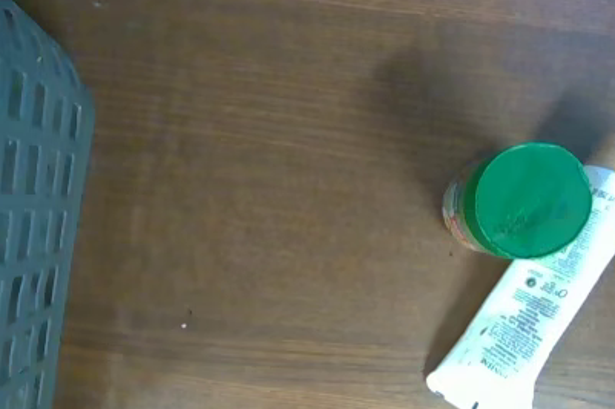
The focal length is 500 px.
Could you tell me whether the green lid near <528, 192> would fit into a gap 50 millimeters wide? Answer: no
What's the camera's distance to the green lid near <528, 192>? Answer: It's roughly 0.277 meters from the lens.
